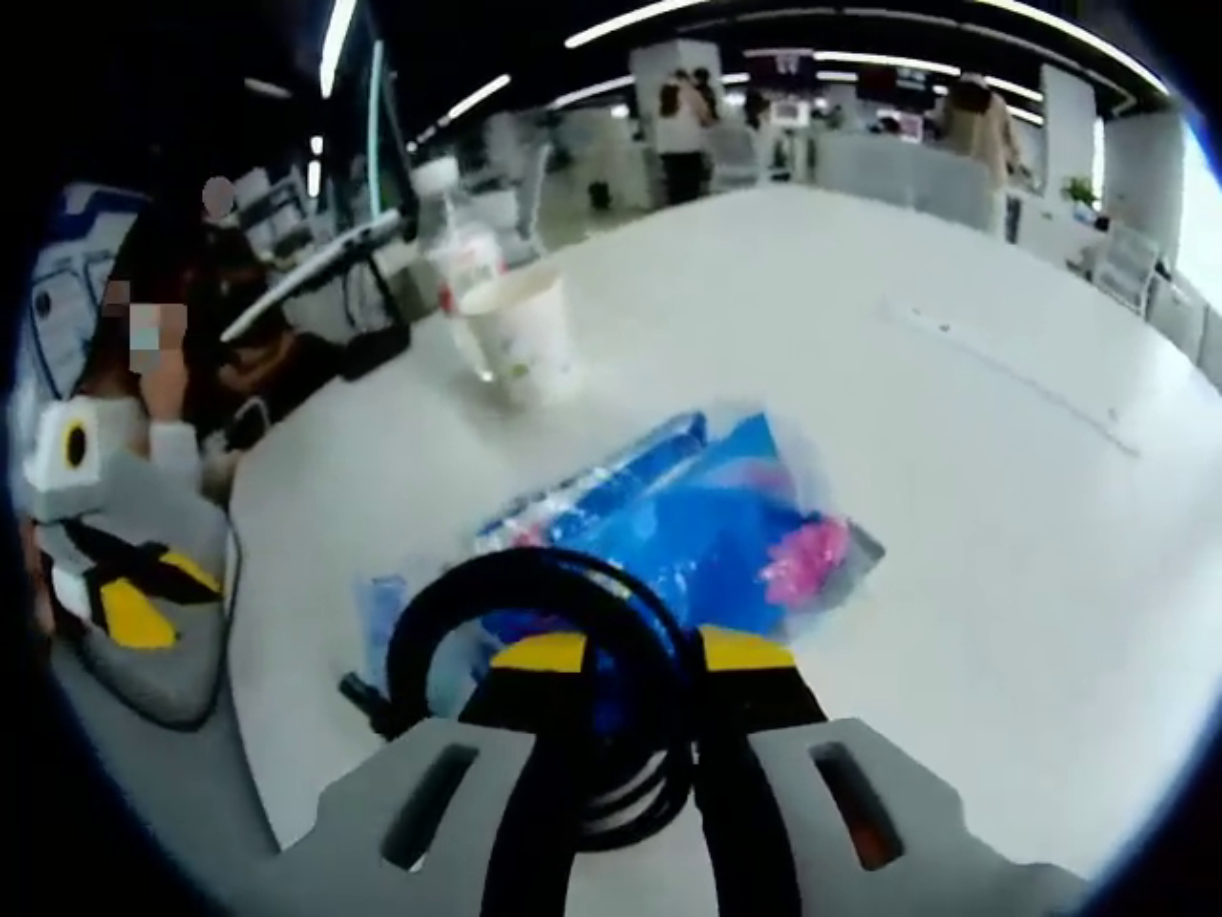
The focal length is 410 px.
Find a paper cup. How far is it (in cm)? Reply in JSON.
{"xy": [516, 314], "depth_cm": 20.9}
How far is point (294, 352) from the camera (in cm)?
106.0
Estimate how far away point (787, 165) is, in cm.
221.6
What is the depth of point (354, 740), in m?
0.118
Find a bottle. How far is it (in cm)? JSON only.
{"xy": [461, 247], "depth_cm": 22.9}
